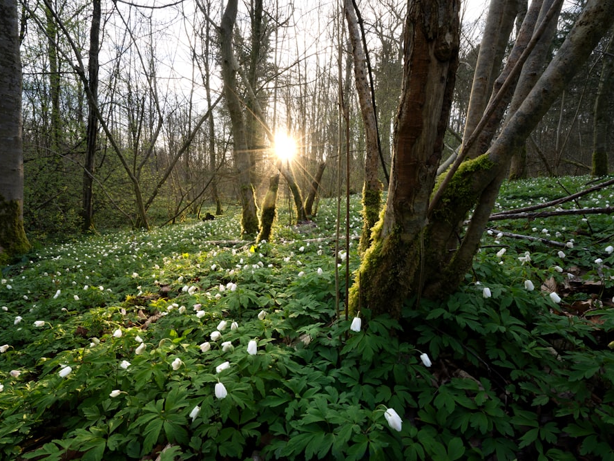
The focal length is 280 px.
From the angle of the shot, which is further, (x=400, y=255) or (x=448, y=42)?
(x=400, y=255)

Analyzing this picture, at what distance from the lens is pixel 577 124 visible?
25021mm

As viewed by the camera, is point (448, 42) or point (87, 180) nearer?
point (448, 42)

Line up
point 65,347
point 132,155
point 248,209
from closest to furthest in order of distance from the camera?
point 65,347 < point 248,209 < point 132,155

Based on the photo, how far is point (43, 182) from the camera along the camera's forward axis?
470 inches

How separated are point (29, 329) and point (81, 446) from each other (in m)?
2.39

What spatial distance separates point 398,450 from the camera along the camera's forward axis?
1412mm

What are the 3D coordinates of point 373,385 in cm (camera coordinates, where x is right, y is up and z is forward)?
(43, -101, 183)

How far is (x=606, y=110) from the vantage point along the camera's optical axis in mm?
12899

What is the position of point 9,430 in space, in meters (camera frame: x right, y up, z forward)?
(-1.82, -1.22, 1.68)

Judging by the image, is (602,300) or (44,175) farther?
(44,175)

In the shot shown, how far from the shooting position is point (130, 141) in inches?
794

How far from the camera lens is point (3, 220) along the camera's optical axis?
6665 mm

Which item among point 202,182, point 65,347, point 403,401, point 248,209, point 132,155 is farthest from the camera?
point 202,182

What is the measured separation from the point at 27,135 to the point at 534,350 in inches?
903

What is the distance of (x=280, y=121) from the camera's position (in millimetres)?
16854

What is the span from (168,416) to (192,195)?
23779 mm

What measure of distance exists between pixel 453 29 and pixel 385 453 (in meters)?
2.42

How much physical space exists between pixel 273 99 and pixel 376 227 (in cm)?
1243

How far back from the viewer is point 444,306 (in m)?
2.22

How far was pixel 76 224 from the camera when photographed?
1321 cm

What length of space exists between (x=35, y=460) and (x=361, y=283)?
8.19ft

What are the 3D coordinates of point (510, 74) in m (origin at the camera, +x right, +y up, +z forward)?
(1.23, 0.94, 1.71)
